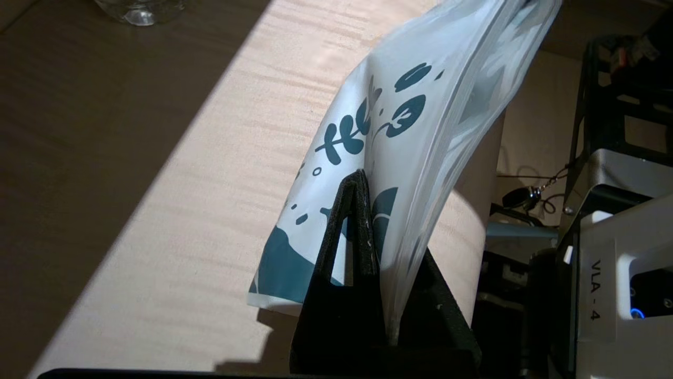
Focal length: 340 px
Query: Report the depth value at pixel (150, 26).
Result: ~24.9 cm.
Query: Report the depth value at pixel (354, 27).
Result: ~27.1 cm.
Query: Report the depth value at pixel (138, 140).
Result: ~21.3 cm.
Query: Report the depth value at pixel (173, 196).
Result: ~20.0 cm.
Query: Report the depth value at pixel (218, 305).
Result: ~18.0 cm.
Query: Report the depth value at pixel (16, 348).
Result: ~16.2 cm.
